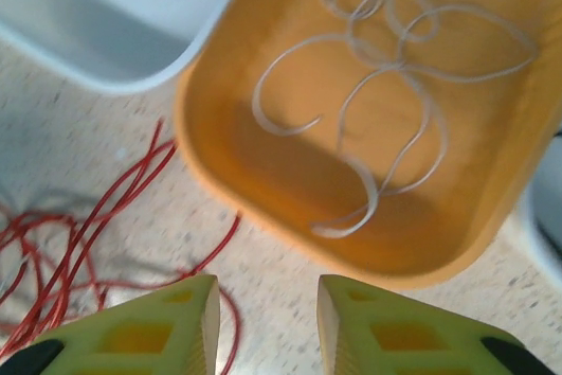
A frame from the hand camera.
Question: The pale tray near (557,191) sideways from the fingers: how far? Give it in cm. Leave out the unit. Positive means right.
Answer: +16.6

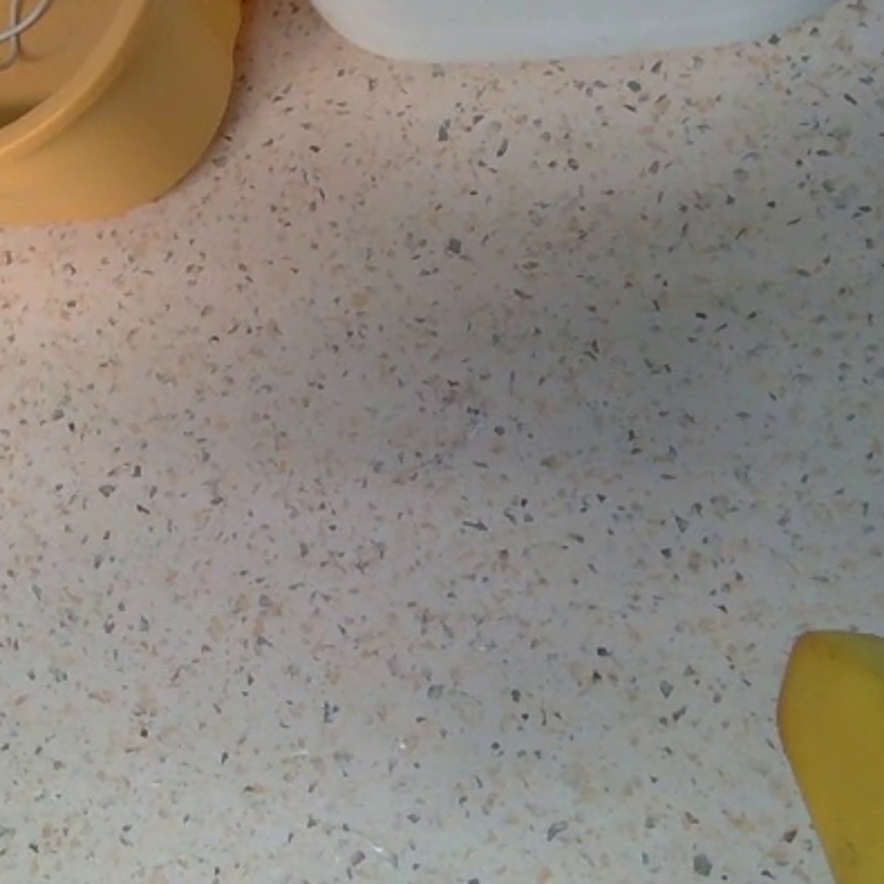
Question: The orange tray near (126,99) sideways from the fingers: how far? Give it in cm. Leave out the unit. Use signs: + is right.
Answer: -4.7

